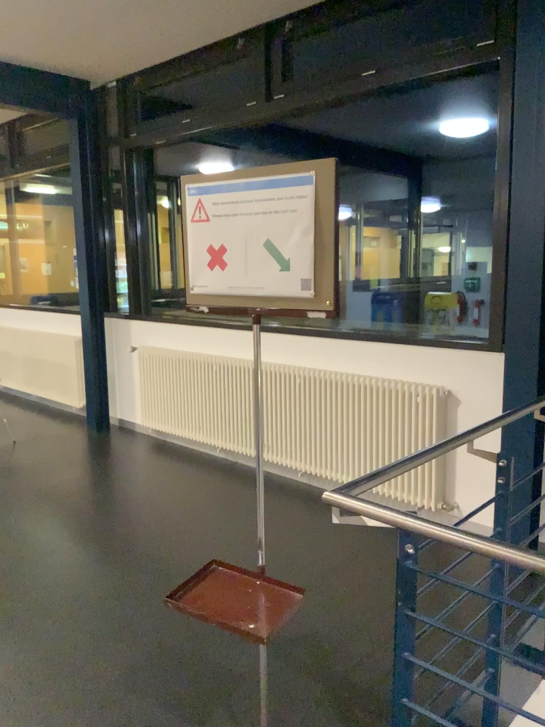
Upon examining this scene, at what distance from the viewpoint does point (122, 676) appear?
7.62ft

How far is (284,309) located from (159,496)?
9.32 feet

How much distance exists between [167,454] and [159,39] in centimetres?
314

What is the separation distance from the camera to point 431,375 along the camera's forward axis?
11.8 feet

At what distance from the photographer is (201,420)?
16.3 ft

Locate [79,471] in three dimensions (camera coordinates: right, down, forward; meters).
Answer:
(-1.44, 0.87, 4.55)

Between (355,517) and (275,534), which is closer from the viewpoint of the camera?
(355,517)

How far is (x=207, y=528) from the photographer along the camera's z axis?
11.8 ft

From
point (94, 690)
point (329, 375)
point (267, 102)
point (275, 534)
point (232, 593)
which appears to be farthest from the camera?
point (267, 102)

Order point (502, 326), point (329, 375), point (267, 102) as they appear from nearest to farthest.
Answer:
point (502, 326) → point (329, 375) → point (267, 102)

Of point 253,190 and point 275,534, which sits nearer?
point 253,190

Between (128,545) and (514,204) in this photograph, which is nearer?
(514,204)

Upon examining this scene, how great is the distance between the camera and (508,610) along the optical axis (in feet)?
7.42

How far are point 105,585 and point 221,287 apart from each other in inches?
78.1

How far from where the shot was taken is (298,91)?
13.4 feet

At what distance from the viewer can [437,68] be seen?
3.43 m

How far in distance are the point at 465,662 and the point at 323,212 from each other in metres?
1.66

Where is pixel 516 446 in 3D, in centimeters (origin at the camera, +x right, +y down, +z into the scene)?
(80, 30, 199)

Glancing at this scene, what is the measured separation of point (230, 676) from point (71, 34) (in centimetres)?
402

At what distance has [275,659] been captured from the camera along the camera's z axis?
2.41 meters

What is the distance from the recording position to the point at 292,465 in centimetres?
435

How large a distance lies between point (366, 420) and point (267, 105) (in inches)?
92.5

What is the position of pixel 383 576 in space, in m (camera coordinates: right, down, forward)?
(0.56, 1.10, 3.02)
